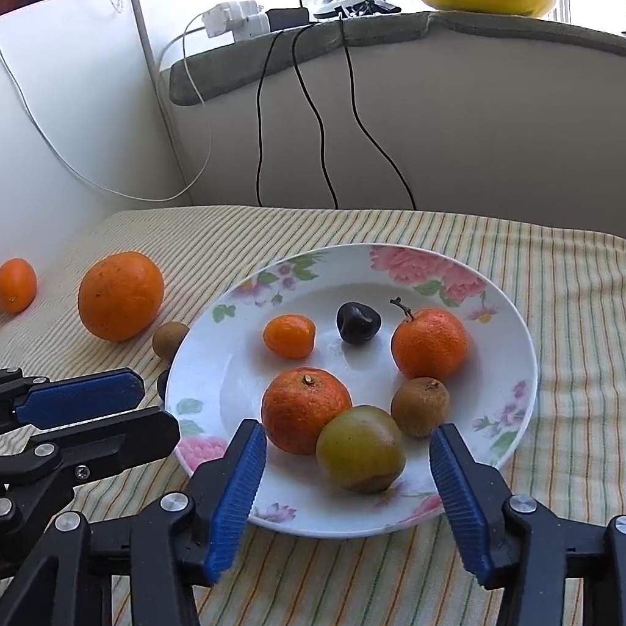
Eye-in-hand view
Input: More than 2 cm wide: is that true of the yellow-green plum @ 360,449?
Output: yes
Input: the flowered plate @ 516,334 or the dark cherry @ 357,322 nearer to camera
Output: the flowered plate
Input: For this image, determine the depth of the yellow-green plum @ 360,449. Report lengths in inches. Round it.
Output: about 5 in
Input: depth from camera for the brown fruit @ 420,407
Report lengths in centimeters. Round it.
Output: about 15 cm
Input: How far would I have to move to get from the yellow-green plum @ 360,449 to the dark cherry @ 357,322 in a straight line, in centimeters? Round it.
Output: about 9 cm
